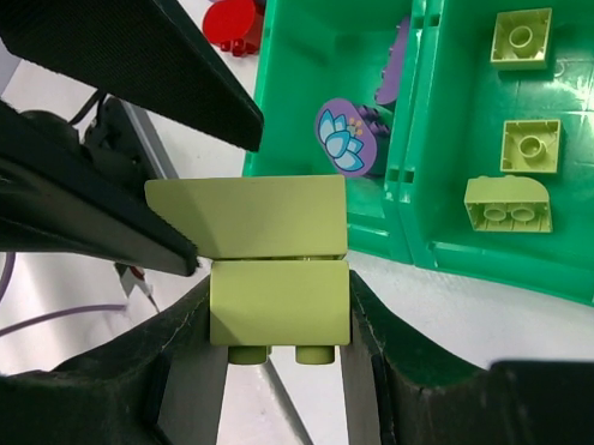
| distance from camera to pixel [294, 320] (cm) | 10.7 |
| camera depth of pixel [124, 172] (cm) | 49.2 |
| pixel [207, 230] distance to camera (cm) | 11.2 |
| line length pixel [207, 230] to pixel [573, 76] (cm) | 27.8 |
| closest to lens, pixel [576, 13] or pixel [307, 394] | pixel [576, 13] |
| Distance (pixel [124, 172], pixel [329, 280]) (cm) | 43.3 |
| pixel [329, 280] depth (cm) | 10.8 |
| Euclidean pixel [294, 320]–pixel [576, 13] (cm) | 28.0 |
